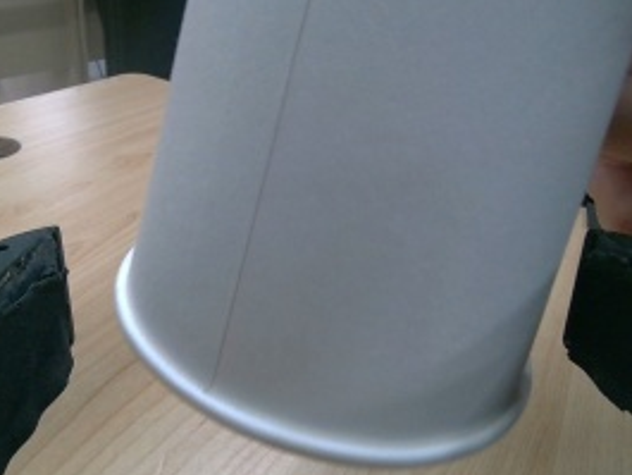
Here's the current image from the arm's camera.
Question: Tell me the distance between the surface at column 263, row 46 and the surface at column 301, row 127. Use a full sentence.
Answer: The surface at column 301, row 127 lies at a distance from the surface at column 263, row 46 of about 0.5 in.

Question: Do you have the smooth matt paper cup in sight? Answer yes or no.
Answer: yes

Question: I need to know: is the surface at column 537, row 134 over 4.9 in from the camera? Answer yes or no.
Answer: no

